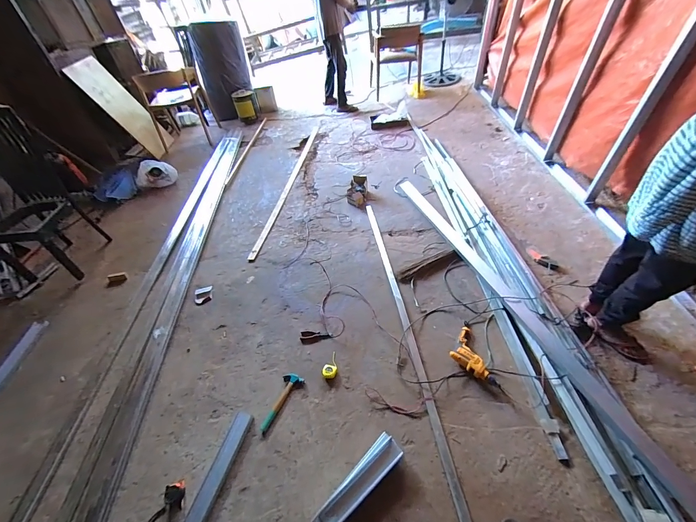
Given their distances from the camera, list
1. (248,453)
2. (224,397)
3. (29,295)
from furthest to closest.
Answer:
1. (29,295)
2. (224,397)
3. (248,453)

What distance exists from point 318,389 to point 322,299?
0.511 m

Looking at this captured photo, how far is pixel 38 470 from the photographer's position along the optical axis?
49.82 inches

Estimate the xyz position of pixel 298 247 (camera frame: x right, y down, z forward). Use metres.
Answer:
(-0.342, -0.089, 2.087)

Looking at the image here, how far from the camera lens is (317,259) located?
197.0cm

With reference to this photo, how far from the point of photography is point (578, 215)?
198.9cm

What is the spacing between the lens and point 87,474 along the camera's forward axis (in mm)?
1235

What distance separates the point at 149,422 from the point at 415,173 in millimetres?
2330

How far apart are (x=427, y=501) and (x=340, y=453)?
361mm

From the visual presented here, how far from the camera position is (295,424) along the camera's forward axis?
133.6cm

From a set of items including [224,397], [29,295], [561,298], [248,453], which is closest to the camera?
[248,453]

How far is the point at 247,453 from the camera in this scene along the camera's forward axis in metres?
1.272

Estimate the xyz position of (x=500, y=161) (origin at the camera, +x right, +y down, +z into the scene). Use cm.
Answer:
(124.6, -80.8, 247.7)

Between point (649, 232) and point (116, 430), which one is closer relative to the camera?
point (649, 232)

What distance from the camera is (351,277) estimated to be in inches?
73.20

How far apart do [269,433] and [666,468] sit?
4.775 ft

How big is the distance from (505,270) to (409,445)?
106.4 centimetres

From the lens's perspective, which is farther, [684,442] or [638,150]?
[638,150]

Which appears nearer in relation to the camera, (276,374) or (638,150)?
(276,374)

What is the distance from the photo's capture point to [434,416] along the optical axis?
4.291ft

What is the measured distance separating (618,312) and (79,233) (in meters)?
3.262

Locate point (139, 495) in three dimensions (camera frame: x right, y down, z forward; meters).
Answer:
(-0.817, 0.916, 1.186)

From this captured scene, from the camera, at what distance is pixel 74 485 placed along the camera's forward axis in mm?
1205
